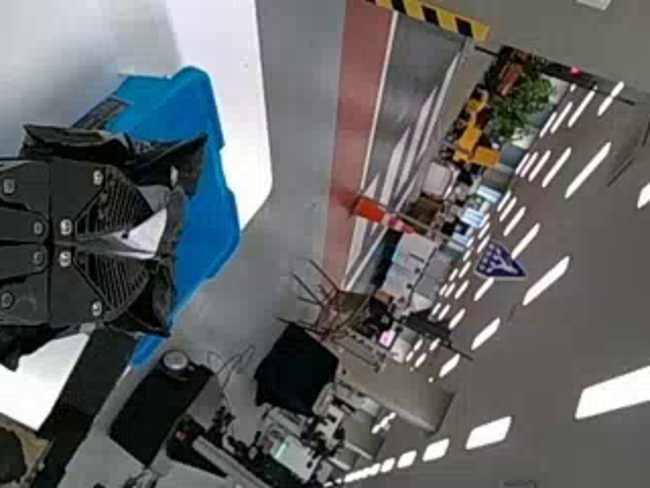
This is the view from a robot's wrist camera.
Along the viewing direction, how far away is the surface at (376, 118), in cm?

419.2 cm

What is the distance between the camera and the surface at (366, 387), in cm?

687.7 cm

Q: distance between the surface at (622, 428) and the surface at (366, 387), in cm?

405.1 cm

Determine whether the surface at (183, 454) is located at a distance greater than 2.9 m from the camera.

no

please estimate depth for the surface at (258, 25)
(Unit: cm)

189.0 cm

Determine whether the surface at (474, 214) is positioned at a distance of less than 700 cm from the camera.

no

